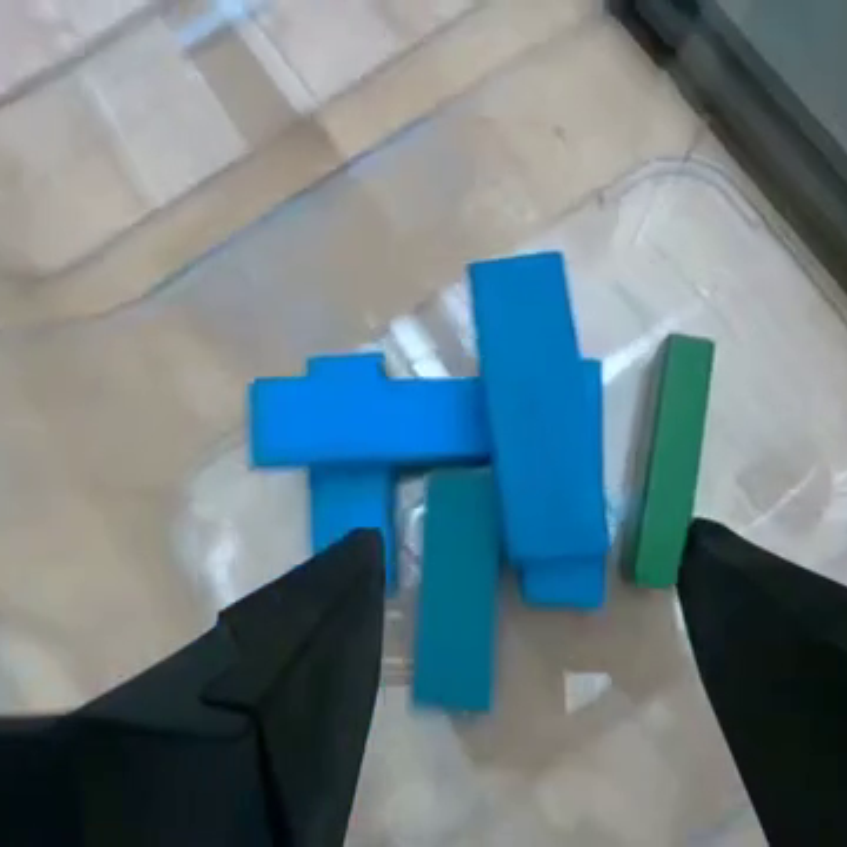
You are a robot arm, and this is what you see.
(1) If this photo were flipped left to right, which half would the green block at (674, 422) appear in, right or left?
Solution: Left.
(2) Between the green block at (674, 422) and the long blue block at (464, 542), which has the smaller pixel column number, counting from the image's left edge: the long blue block at (464, 542) or the green block at (674, 422)?
Solution: The long blue block.
